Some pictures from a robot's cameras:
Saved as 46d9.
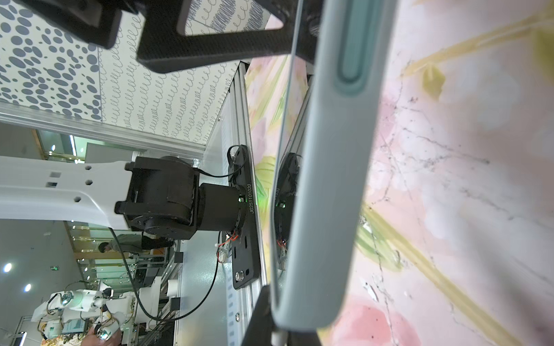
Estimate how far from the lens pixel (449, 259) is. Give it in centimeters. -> ~11.4 centimeters
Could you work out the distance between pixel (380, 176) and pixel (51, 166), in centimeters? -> ~32.2 centimeters
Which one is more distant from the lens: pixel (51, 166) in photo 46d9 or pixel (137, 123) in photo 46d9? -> Pixel (137, 123) in photo 46d9
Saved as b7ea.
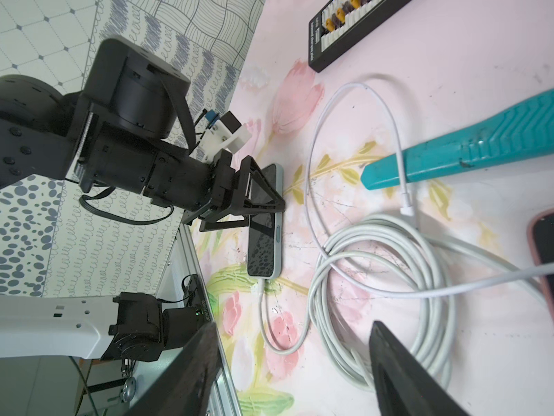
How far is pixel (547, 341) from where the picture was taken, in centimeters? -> ~11.8 centimeters
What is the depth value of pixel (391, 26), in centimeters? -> ~22.5 centimeters
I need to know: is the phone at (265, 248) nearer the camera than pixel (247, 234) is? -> Yes
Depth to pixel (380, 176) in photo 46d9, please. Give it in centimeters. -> ~15.3 centimeters
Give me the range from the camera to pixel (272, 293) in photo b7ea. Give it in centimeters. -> ~31.0 centimeters
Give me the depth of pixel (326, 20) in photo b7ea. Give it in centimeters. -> ~27.3 centimeters
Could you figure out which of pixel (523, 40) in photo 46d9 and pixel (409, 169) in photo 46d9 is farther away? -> Pixel (409, 169) in photo 46d9
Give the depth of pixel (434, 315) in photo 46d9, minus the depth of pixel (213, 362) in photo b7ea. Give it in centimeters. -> 2.1 centimeters
